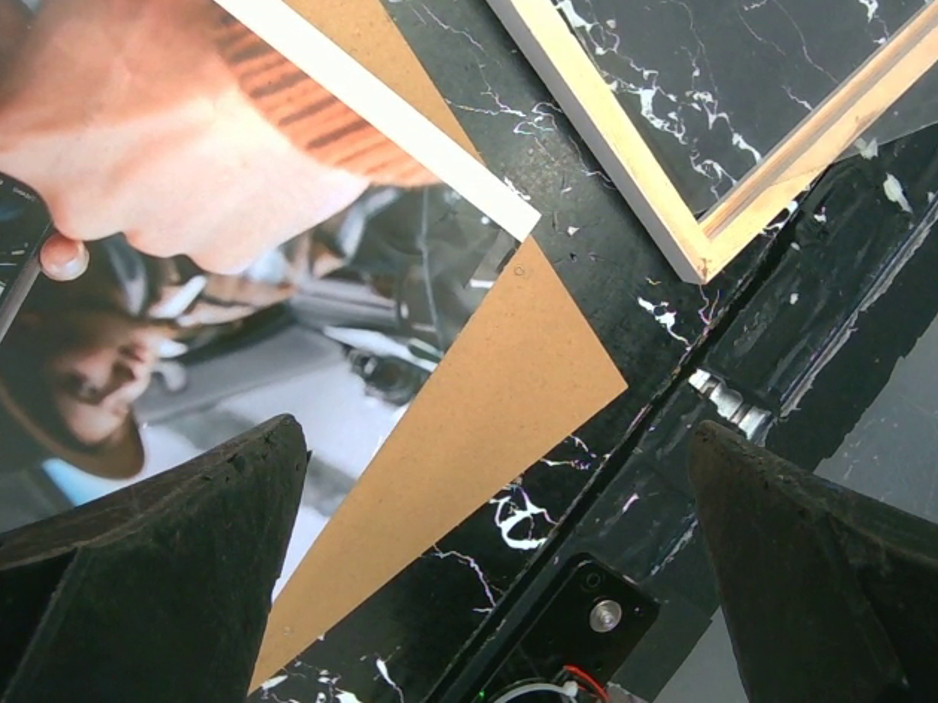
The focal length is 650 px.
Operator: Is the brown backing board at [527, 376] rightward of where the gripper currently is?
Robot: Yes.
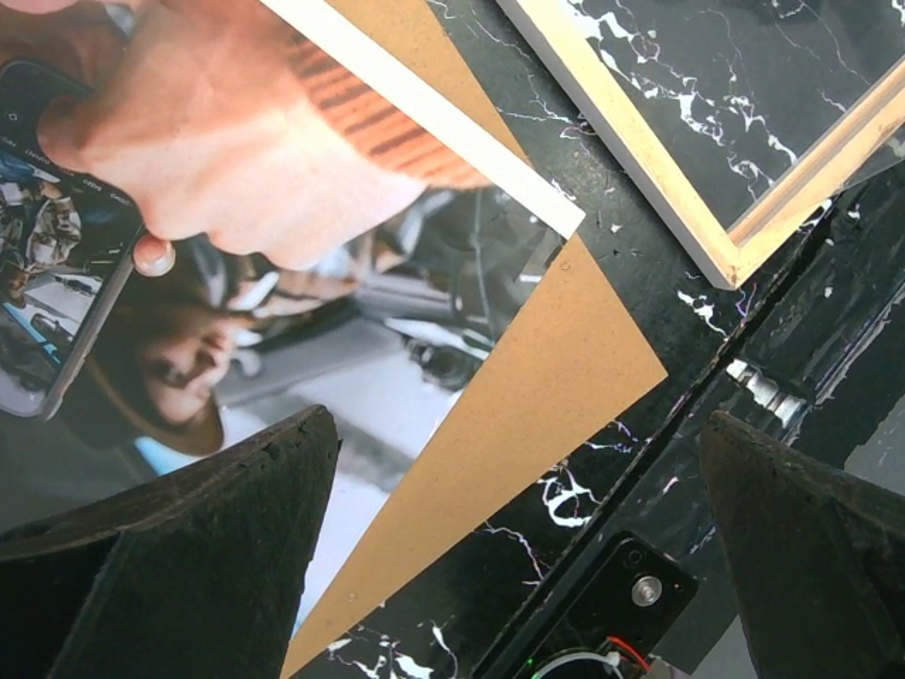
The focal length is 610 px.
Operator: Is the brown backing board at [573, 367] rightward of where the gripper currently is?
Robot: Yes.
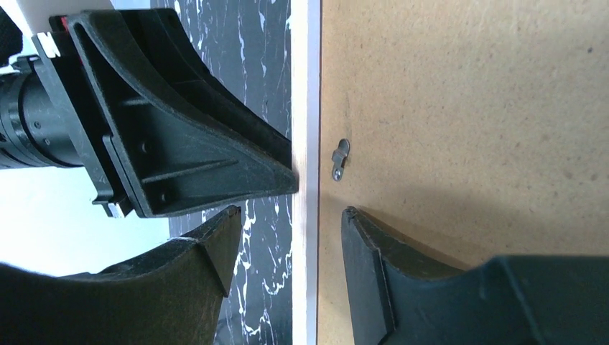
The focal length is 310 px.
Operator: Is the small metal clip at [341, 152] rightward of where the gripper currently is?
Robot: Yes.
